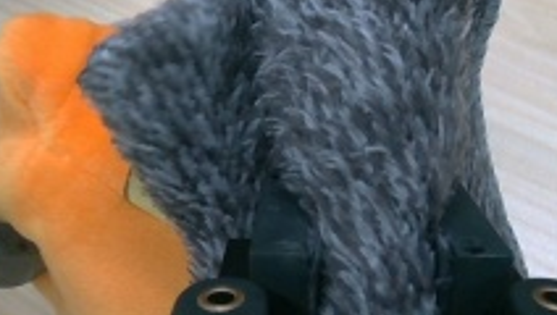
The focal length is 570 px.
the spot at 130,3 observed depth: 11.3 inches
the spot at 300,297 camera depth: 2.9 inches
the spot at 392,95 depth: 3.1 inches
